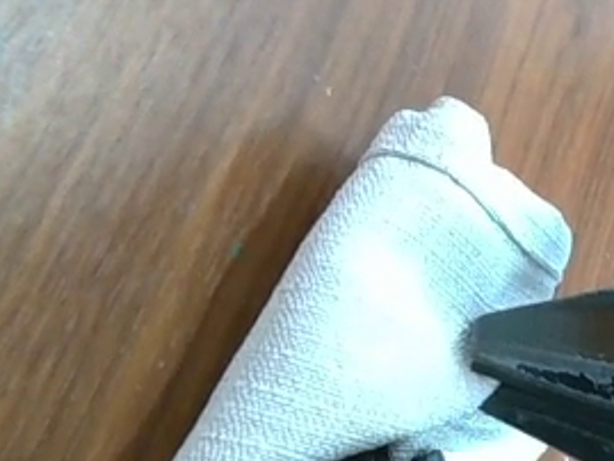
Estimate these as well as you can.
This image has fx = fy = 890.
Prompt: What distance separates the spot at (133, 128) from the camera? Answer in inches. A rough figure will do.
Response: 5 in

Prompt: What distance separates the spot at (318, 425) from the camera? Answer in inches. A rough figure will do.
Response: 5 in

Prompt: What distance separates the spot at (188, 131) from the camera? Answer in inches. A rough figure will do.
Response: 6 in

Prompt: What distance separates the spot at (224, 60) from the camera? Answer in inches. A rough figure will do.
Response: 6 in

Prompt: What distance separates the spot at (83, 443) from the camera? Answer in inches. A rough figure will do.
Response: 5 in

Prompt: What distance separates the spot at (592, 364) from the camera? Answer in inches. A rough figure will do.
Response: 5 in

